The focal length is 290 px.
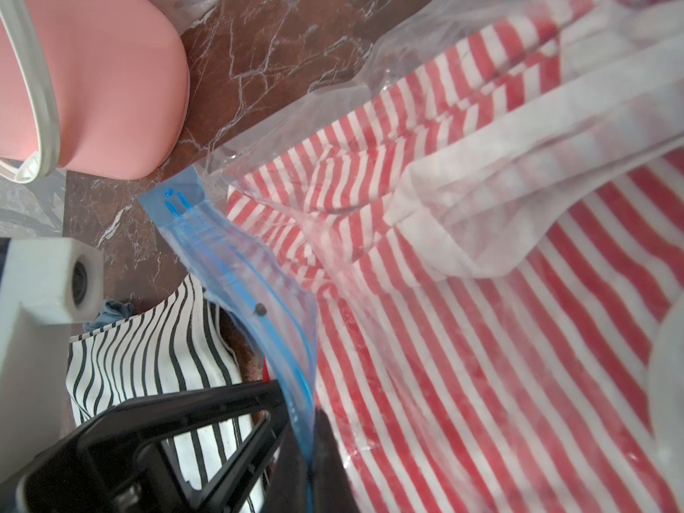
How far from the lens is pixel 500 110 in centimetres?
13.0

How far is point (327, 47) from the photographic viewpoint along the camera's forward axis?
0.204 metres

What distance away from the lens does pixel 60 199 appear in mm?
530

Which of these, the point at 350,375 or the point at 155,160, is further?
the point at 155,160

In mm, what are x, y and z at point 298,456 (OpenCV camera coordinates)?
(-11, 47, 71)

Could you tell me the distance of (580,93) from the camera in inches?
4.58

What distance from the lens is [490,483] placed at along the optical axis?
0.123m

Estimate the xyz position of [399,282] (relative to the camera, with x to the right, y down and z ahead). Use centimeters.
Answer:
(2.7, 1.2, 14.6)

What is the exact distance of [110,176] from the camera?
0.283 metres

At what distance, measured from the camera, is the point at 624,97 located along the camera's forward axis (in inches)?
4.40

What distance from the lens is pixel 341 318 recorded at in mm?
154

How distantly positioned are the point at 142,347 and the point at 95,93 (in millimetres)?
199

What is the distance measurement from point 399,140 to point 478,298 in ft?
0.270

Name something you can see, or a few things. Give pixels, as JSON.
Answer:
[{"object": "zip strip", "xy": [259, 310]}]

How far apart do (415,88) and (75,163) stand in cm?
29.4

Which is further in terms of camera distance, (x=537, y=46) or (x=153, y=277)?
(x=153, y=277)

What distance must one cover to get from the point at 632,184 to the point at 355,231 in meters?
0.103

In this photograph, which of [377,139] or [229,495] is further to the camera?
[377,139]
